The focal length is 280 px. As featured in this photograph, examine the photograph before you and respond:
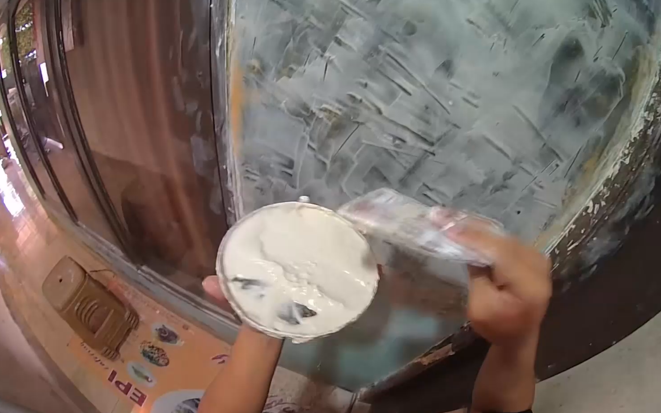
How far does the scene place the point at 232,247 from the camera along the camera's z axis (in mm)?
258

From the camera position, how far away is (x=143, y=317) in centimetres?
138.3

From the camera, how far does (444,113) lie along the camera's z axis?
309 millimetres

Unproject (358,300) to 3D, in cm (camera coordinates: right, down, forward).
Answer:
(2.6, 8.6, 24.2)

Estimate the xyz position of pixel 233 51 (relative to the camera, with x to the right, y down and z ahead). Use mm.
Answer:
(-137, -229, 336)

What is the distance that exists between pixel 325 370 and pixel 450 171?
118.6 cm

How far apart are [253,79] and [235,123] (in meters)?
0.090

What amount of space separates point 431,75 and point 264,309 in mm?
311

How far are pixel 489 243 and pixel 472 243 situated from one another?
11 millimetres

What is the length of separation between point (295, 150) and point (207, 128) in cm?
18.2

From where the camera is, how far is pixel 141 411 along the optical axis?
0.925 m

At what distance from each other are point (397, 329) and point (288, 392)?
1002 mm

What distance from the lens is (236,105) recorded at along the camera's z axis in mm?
397

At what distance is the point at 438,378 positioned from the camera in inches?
41.60

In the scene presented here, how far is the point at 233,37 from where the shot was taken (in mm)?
321

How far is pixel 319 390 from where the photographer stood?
129.3cm

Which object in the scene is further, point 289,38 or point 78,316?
point 78,316

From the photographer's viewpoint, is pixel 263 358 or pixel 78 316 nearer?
pixel 263 358

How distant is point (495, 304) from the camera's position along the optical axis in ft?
0.552

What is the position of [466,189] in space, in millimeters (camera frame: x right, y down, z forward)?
(198, -28, 366)
